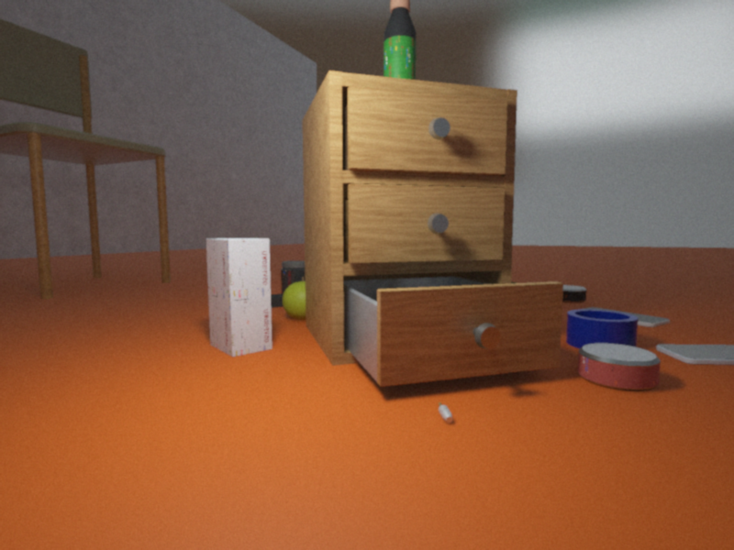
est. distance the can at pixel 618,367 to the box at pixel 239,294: 0.490 metres
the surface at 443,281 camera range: 0.742 metres
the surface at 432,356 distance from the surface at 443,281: 0.292 metres
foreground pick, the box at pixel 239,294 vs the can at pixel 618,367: The can
